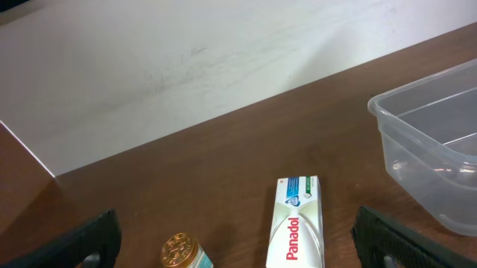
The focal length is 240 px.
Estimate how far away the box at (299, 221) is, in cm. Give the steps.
Physical size ≈ 5.2 cm
Edges: (272, 221), (321, 221)
Size in the image = 321 - 272 = 49 px
Distance from the camera = focal length * physical size / size in the image = 240 * 5.2 / 49 = 25.5 cm
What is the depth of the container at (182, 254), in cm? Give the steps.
Physical size ≈ 4.3 cm
Edges: (162, 250), (203, 250)
Size in the image = 203 - 162 = 41 px
Distance from the camera = focal length * physical size / size in the image = 240 * 4.3 / 41 = 25.2 cm
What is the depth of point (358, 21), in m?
0.562
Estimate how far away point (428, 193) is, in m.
0.229
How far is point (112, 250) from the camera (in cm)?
8.9
